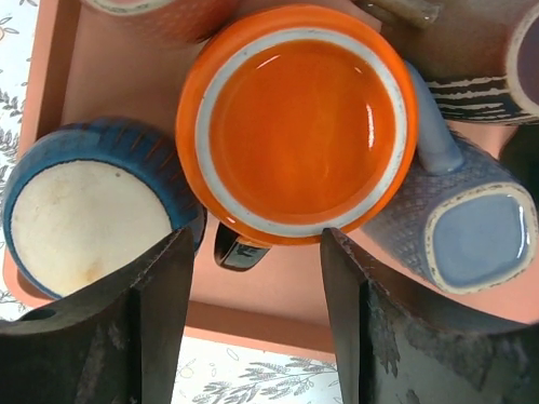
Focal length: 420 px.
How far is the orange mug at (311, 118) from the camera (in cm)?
13.7
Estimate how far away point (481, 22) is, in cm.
14.5
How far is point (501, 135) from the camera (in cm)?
23.5
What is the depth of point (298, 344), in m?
0.246
